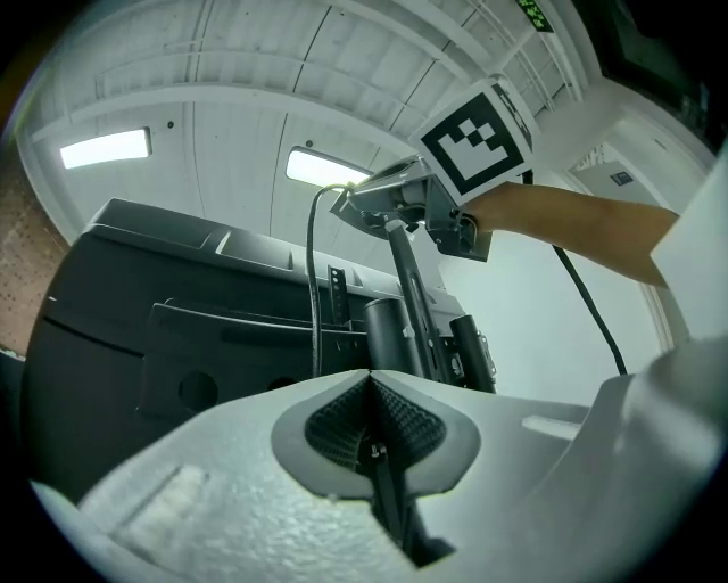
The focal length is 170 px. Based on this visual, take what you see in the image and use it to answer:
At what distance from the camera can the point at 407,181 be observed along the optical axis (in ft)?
0.445

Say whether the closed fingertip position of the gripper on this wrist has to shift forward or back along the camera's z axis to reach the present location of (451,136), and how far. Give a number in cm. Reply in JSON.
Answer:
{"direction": "back", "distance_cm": 3.0}

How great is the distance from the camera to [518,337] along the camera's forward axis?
39.57 inches

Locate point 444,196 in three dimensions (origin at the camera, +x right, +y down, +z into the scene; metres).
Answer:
(0.061, -0.072, 0.119)

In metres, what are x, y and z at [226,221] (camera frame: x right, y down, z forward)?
(-1.406, -0.670, 1.386)

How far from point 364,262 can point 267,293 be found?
7.073 feet

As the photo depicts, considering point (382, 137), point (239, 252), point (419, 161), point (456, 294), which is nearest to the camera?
point (419, 161)

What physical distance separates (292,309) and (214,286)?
118 mm

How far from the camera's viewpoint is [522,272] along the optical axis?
1.023 meters

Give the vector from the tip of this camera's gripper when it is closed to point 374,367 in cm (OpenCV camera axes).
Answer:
(0.0, 2.4, 4.9)

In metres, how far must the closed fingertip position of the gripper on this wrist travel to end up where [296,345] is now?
0.077

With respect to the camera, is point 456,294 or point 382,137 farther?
point 456,294

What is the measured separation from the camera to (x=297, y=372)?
0.428 ft

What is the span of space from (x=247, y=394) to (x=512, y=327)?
5.067 ft

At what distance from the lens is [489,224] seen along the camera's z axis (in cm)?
14.1

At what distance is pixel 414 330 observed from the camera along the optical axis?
0.823 feet

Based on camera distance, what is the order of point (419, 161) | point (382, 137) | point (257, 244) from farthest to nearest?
point (382, 137)
point (257, 244)
point (419, 161)

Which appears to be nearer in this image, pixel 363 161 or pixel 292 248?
pixel 292 248

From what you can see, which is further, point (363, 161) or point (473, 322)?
point (363, 161)

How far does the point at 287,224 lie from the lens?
1.611 meters

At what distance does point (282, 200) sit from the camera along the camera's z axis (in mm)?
1375

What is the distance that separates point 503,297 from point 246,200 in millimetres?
2344

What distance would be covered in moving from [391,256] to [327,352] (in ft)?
7.461

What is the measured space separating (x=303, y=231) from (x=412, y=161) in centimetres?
179.7

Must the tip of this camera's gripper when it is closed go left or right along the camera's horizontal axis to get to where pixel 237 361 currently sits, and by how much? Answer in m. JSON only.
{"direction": "left", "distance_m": 0.107}

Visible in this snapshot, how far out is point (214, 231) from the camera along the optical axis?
0.775 ft

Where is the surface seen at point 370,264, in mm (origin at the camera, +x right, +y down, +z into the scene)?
(51, -330, 2419)
